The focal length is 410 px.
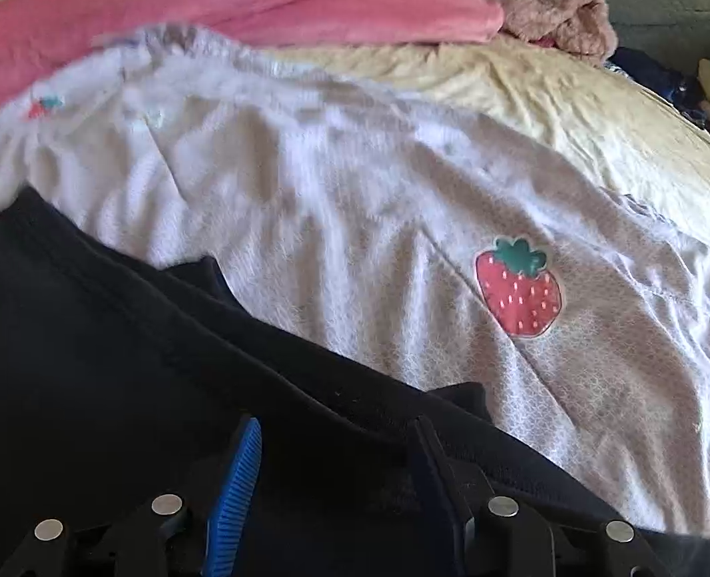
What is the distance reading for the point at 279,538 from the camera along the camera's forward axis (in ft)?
0.351

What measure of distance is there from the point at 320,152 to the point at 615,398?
0.232 metres

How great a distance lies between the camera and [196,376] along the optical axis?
13.8 centimetres

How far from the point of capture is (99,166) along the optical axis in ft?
0.823

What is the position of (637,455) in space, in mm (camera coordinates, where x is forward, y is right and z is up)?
(151, 139, -77)

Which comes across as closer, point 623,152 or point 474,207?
point 474,207

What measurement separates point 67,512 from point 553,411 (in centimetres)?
20.1

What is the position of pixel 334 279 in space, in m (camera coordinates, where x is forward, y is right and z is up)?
(0.206, -0.011, 0.005)

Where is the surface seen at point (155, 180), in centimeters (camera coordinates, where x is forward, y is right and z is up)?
(24.2, -13.1, 7.4)

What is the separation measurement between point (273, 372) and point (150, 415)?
0.048 m

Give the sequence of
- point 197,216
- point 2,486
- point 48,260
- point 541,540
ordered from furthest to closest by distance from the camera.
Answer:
point 197,216 → point 48,260 → point 2,486 → point 541,540

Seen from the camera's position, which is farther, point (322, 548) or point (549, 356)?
point (549, 356)

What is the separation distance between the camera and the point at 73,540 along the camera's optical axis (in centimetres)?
5.4

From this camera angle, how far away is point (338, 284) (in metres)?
0.204

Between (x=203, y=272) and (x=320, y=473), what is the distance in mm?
101

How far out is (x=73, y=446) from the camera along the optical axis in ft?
0.366

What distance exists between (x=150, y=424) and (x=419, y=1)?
0.829 metres

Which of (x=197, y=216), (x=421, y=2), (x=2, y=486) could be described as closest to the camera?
(x=2, y=486)

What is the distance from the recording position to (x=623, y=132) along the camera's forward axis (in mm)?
543

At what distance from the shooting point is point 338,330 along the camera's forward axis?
0.188 m

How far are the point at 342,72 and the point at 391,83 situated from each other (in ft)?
0.244

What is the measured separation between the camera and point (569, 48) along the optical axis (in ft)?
3.338
